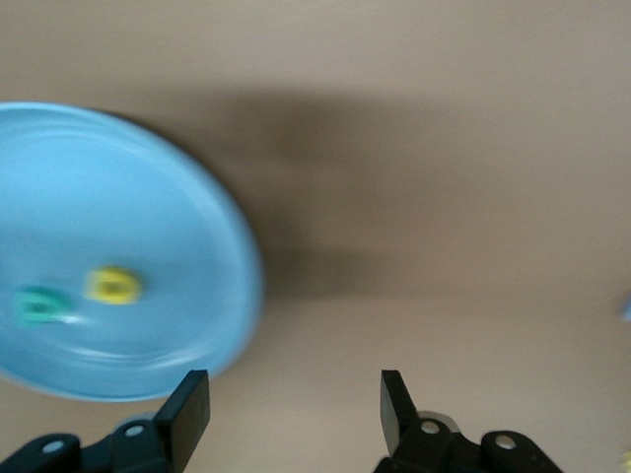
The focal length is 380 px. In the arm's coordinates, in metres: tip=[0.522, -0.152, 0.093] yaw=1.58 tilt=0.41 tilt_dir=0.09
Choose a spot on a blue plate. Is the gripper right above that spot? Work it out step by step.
Blue plate: at (118, 188)
Going straight down, the gripper lands at: (296, 264)
Gap right in the image ~ -0.099 m
Gap up in the image ~ 0.057 m
Image right, in the arm's axes = (cos(yaw), sin(yaw)) = (cos(1.58), sin(1.58)) = (-0.009, 1.000)
Image up, in the arm's axes = (-sin(yaw), cos(yaw)) = (-1.000, -0.009)
Move = gap right * image right + gap up * image up = -0.099 * (-0.009, 1.000) + 0.057 * (-1.000, -0.009) = (-0.056, -0.100) m
New position = tip + move = (0.522, -0.152) + (-0.056, -0.100) = (0.466, -0.252) m
Length of the move = sqrt((-0.056)**2 + (-0.100)**2) = 0.115 m
Lined up (within 0.02 m)? 0.115 >= 0.02, so no
